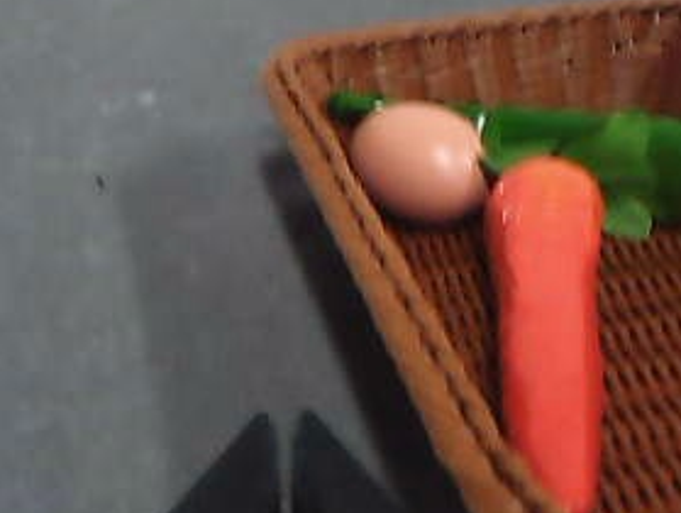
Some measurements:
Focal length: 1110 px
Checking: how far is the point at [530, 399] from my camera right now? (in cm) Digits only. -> 30.5
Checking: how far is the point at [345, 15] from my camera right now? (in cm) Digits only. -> 64.7
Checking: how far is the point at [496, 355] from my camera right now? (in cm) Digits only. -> 35.8
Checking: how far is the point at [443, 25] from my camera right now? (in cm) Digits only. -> 46.3
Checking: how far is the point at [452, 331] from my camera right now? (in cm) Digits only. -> 37.1
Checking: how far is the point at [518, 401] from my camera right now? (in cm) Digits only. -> 30.6
